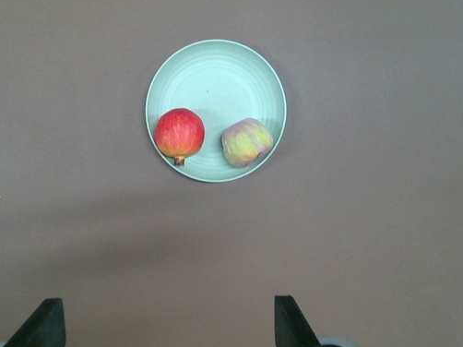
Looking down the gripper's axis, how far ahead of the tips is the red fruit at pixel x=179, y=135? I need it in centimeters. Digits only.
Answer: 36.7
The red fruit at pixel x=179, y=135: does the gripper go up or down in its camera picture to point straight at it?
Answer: up
